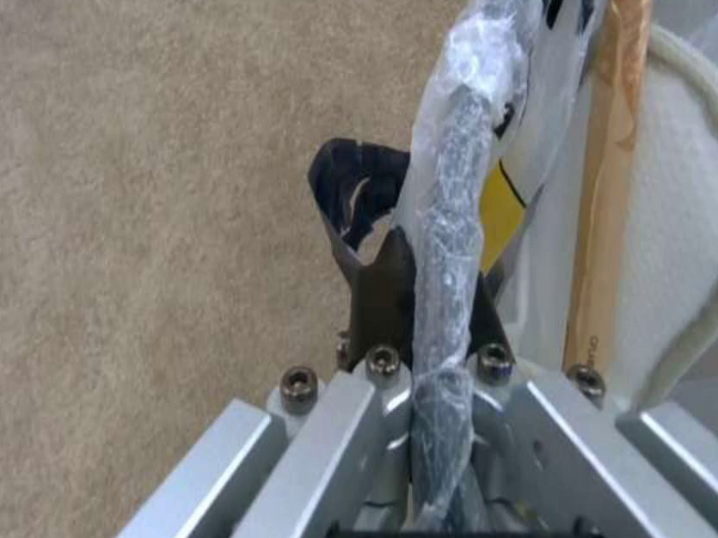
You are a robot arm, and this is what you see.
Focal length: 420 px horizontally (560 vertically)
Checking the spot at pixel (158, 382) against the spot at pixel (528, 175), the one with less depth is the spot at pixel (528, 175).
The scene depth at the spot at pixel (64, 502) is 361 mm.
In camera coordinates, the spot at pixel (60, 363) has a depth of 391 mm.
Looking through the camera, the spot at pixel (138, 278) is about 410 mm away.
The distance from the camera to the spot at pixel (121, 445) is 372 mm.
The direct distance between the spot at pixel (138, 278) and the spot at pixel (60, 363) works out to 86 mm.
